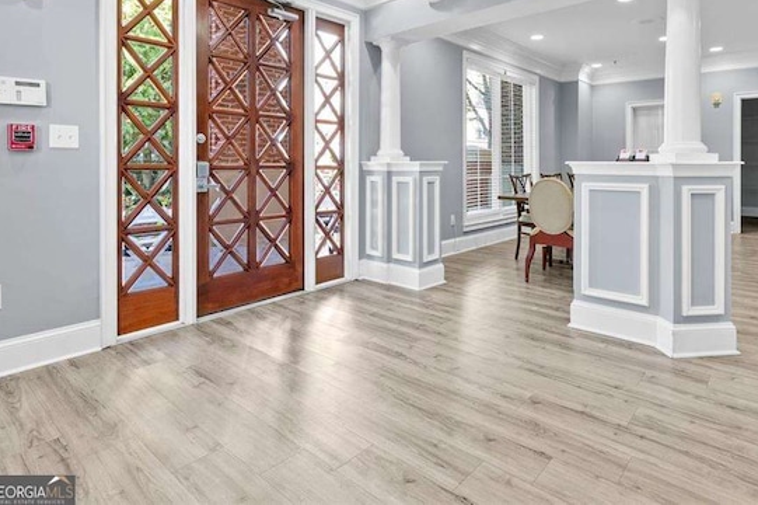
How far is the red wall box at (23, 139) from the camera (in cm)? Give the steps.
Opposite edges: (7, 137), (36, 137)
True size ≈ 15.3 cm
Size in the image = 36 - 7 = 29 px
Focal length ≈ 450 px
Distance = focal length · true size / size in the image = 450 · 15.3 / 29 = 237.4 cm
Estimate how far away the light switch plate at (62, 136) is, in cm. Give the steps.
Opposite edges: (48, 136), (79, 136)
True size ≈ 17.3 cm
Size in the image = 79 - 48 = 31 px
Distance = focal length · true size / size in the image = 450 · 17.3 / 31 = 251.1 cm
